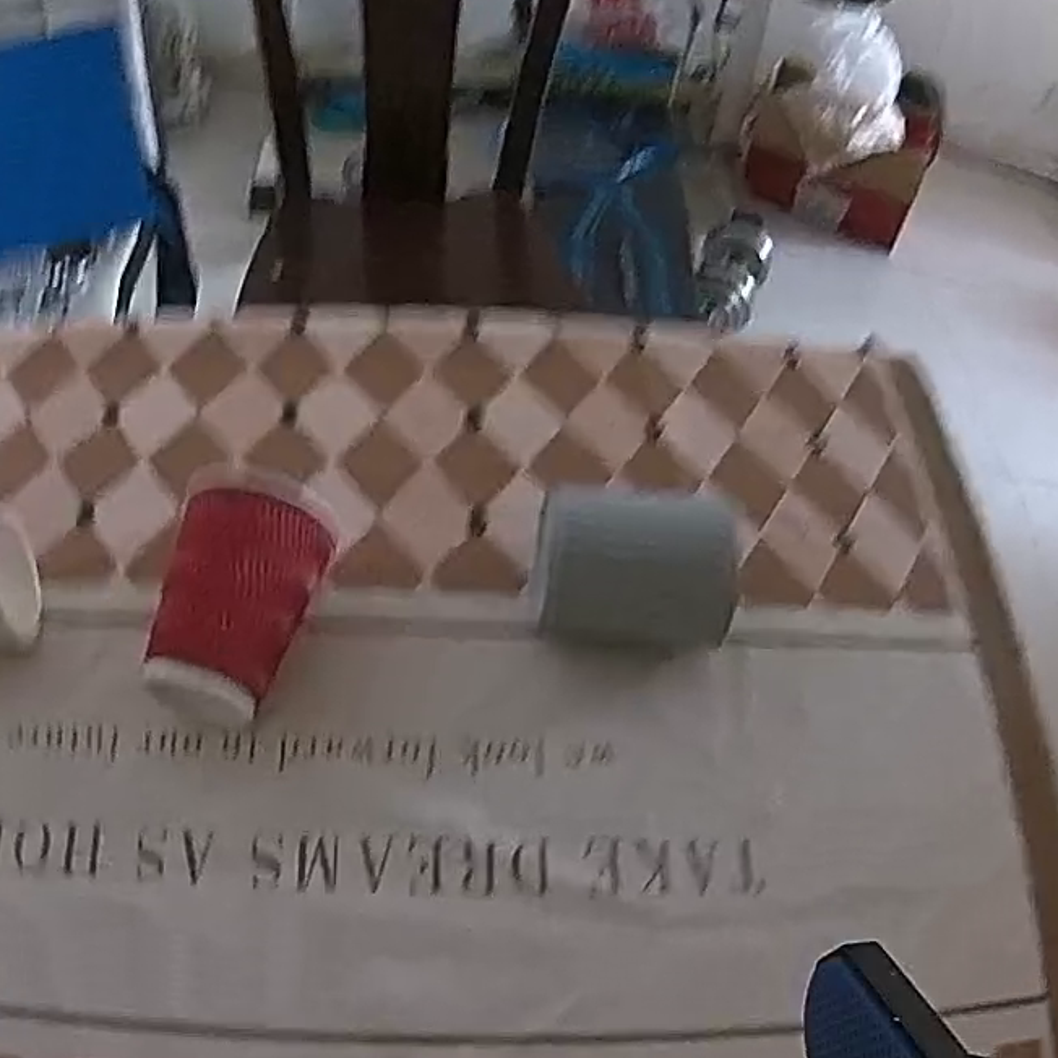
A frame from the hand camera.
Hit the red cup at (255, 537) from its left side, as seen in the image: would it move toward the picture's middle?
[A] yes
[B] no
[A] yes
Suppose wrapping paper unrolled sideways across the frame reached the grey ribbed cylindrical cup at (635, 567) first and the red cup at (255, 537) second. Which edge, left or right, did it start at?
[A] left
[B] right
[B] right
